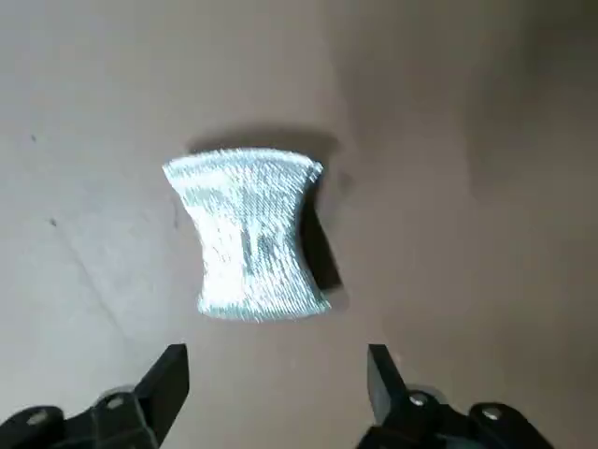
[request] How far does the arm still need to advance before the fingertips are even with the silver sponge cloth at pixel (x=249, y=234) in cm? Digits only.
[reply] 9
